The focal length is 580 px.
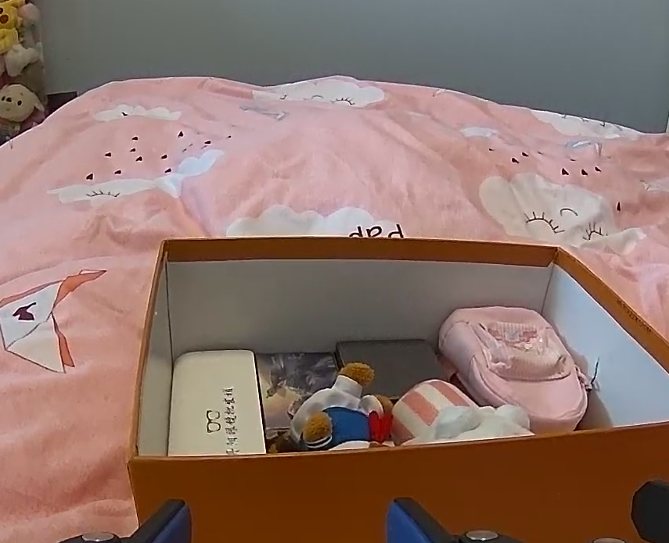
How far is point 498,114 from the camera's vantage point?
98.7cm

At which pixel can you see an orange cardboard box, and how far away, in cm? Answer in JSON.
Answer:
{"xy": [289, 530], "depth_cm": 19.8}

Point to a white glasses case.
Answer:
(214, 414)

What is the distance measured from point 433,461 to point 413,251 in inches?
8.01

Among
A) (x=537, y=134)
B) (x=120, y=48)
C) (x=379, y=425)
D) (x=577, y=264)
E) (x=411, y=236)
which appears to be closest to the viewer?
(x=379, y=425)

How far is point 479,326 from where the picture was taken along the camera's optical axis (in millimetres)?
384

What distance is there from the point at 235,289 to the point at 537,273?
8.58 inches

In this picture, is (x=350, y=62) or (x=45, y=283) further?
(x=350, y=62)

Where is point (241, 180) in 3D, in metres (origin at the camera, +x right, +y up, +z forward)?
(-0.090, 0.091, 0.554)

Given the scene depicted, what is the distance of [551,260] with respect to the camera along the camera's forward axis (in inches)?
15.90

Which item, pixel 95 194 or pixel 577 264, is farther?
pixel 95 194

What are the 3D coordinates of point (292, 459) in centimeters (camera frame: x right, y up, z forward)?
(-1.4, -6.4, 18.8)

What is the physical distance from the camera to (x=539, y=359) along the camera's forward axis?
0.361 metres

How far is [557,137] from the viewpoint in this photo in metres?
0.912

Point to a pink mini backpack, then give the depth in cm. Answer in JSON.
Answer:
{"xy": [512, 366], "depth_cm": 35.2}

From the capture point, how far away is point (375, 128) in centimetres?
62.7

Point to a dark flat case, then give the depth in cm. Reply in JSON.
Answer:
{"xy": [387, 359], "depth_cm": 38.8}

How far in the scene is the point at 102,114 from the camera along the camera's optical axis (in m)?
0.904

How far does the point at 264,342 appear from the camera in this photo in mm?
390

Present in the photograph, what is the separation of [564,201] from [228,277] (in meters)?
0.458

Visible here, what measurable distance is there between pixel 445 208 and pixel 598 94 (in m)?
1.642
